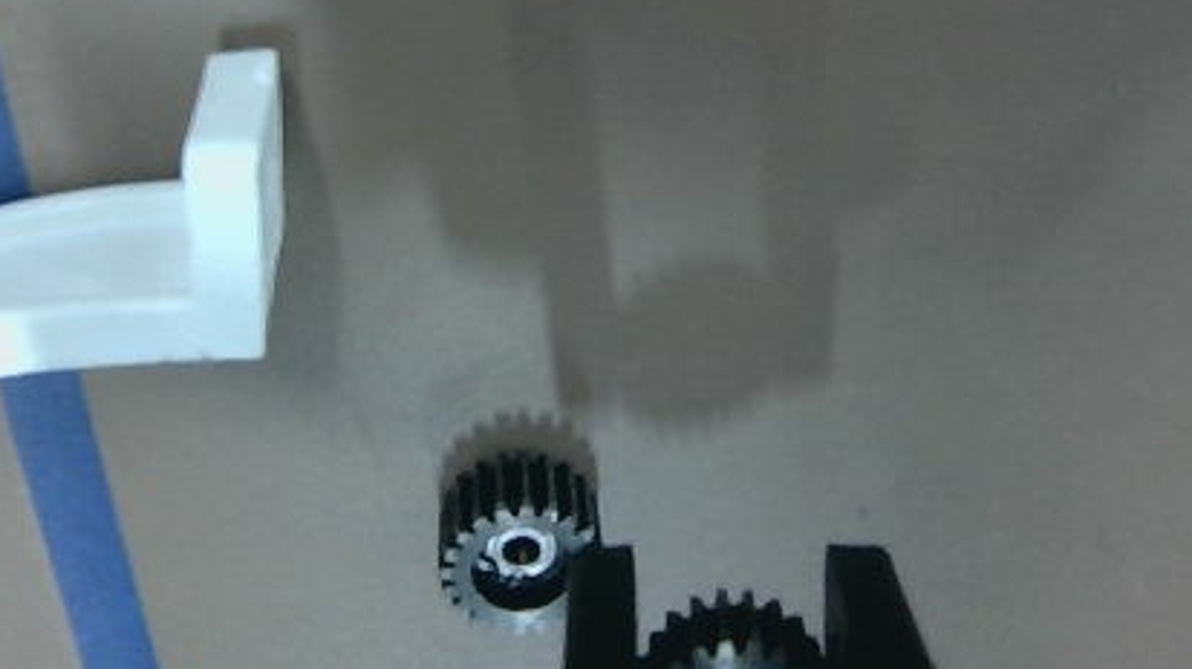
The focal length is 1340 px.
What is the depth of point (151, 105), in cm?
15.3
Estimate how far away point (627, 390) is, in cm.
17.6
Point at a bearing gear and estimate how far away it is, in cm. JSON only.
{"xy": [518, 511], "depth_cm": 17.1}
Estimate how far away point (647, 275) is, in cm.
16.9
